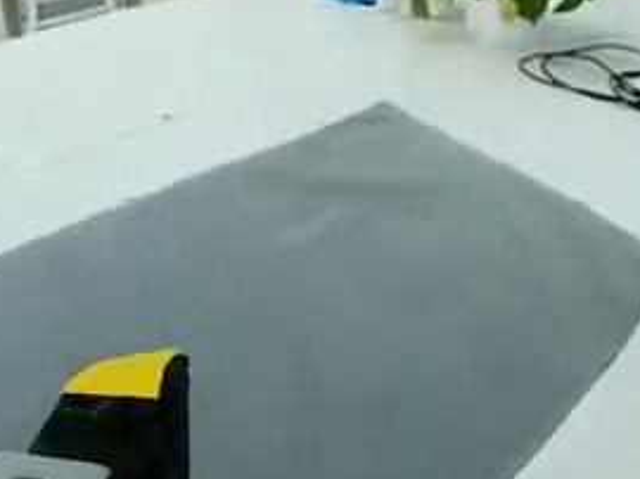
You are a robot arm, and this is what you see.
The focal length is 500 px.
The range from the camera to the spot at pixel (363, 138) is 19.4 inches.
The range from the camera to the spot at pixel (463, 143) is 18.7 inches.
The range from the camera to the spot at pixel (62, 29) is 34.9 inches.
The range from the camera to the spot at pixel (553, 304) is 12.1 inches.
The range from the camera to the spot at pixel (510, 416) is 9.8 inches.
